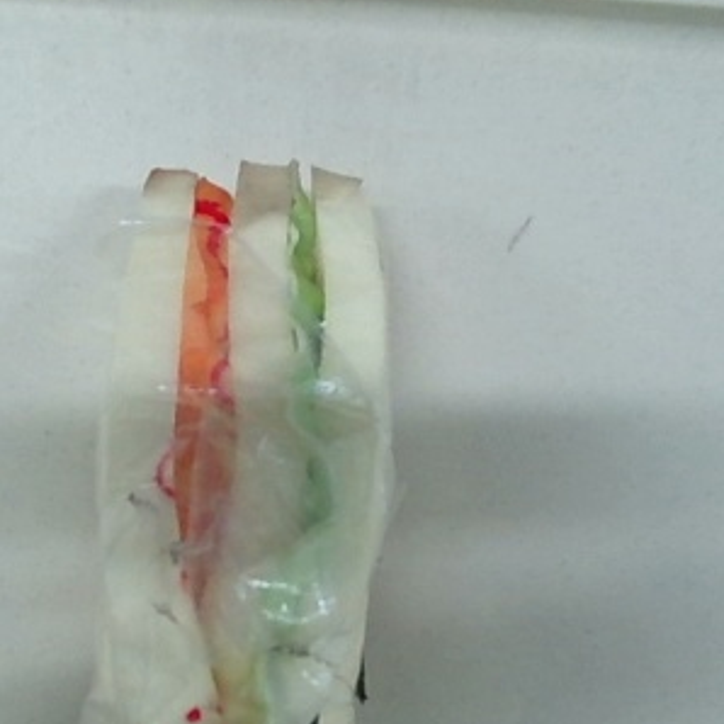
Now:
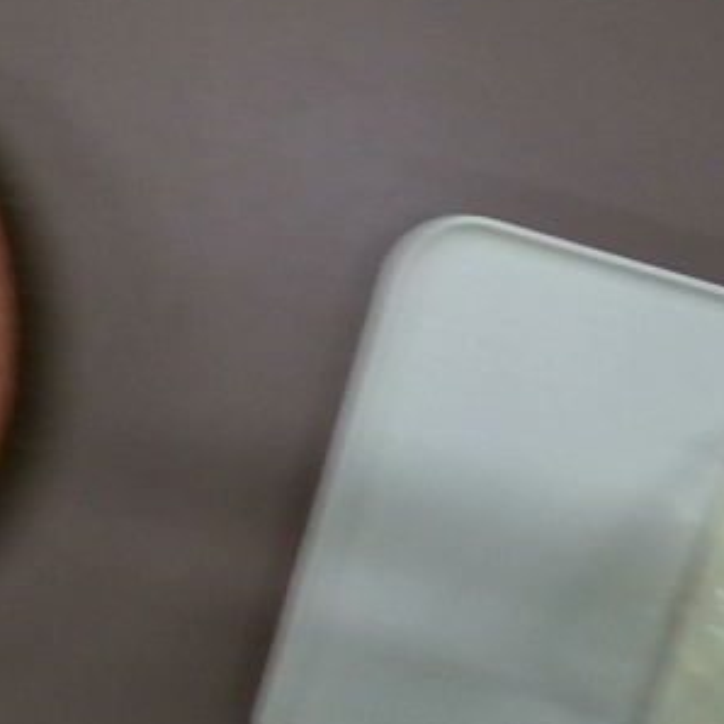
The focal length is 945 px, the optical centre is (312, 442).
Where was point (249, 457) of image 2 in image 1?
out of view
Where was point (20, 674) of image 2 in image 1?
out of view
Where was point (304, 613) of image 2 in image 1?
out of view
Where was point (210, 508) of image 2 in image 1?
out of view
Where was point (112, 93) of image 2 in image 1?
out of view
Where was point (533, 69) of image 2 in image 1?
out of view
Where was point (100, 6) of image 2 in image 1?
out of view
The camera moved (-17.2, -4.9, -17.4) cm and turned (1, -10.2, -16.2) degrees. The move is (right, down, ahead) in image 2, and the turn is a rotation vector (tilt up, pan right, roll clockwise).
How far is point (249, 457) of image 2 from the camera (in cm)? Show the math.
Same point in image 1: out of view, so can't triangulate
Depth ≈ 41.4 cm
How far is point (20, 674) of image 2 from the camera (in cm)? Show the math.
Same point in image 1: out of view, so can't triangulate
Depth ≈ 43.7 cm
